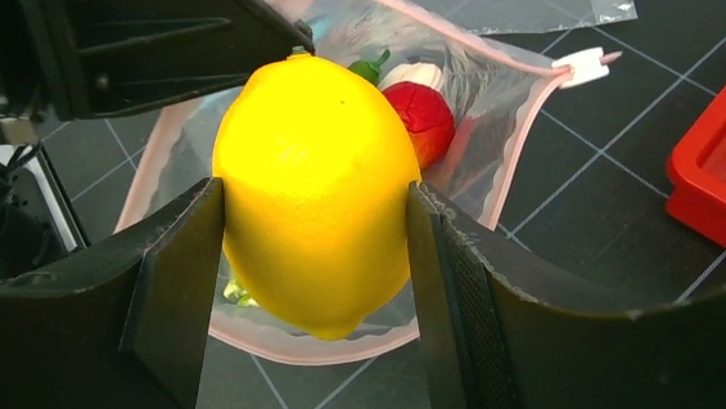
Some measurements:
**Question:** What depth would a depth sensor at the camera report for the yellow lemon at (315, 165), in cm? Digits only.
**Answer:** 13.1

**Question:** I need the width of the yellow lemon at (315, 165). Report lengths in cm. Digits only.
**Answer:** 5.1

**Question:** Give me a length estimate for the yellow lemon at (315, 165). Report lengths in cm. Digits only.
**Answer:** 7.7

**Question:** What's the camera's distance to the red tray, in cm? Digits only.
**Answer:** 31.2

